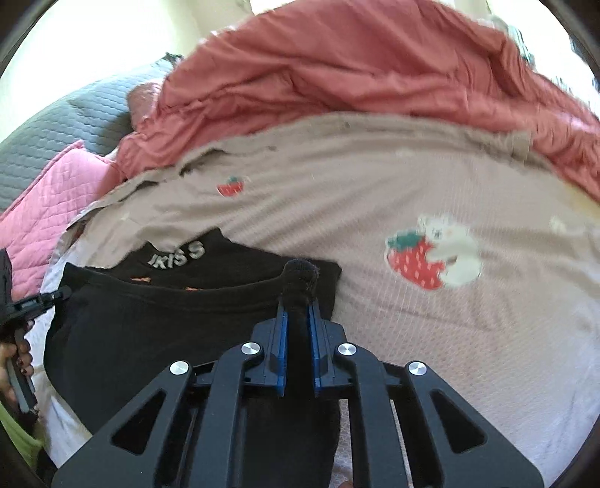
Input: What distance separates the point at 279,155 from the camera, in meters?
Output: 0.392 m.
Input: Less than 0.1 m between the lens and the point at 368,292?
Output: No.
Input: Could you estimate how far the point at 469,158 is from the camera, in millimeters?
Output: 281 mm.
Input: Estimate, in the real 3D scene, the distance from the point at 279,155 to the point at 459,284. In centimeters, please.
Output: 34.9 cm.
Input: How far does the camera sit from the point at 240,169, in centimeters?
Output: 40.5 cm.
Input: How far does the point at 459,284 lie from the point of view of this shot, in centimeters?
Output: 15.9 cm.
